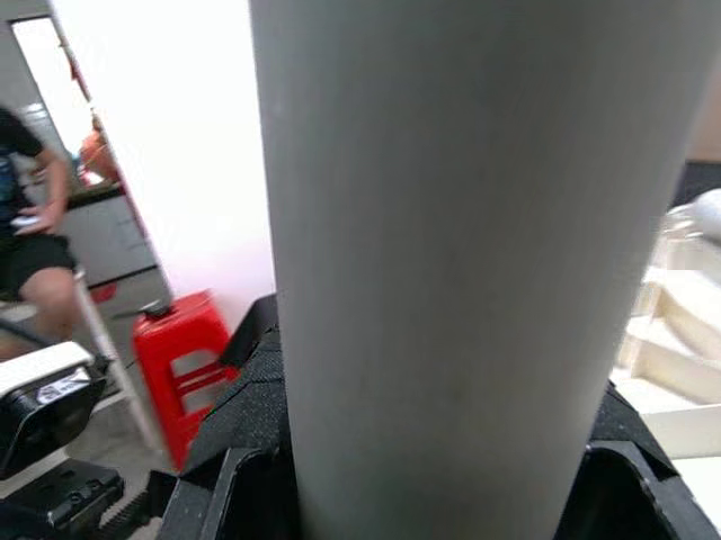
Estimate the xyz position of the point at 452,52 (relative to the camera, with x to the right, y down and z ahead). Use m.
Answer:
(0.008, -0.019, 0.040)

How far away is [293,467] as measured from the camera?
0.060 m

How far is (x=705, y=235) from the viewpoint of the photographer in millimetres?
431

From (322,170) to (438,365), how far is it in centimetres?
2.5

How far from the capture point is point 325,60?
0.043 metres

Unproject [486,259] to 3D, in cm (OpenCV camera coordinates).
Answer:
(1.3, -0.1, 4.6)

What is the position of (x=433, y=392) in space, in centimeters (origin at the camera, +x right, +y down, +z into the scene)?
(0.8, 1.5, 5.3)

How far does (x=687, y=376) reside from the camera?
28.8 centimetres

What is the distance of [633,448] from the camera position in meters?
0.062

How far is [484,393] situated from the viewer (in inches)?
2.06

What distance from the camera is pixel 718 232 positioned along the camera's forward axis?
0.417 metres

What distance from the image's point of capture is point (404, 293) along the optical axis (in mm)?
49

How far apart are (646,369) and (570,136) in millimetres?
327

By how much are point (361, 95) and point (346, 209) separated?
12 millimetres

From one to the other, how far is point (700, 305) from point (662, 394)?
0.114m

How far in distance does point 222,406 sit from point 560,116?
5.8cm

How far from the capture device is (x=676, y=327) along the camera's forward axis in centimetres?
33.5

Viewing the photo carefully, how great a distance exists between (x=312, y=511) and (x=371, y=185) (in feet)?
0.145
